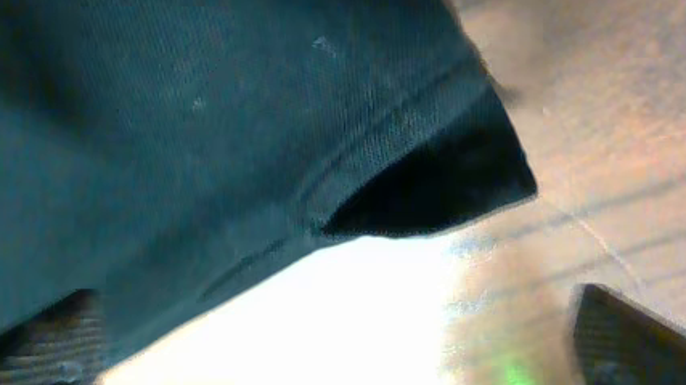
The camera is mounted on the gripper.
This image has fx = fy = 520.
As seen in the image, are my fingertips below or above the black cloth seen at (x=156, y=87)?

The fingertips appear below the black cloth seen at (x=156, y=87) in the image.

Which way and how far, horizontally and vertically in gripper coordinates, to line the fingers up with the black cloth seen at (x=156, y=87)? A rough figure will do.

You'd move 0.04 metres to the left and 0.04 metres up.

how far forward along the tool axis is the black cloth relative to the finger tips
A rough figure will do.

Around 0.03 metres forward.

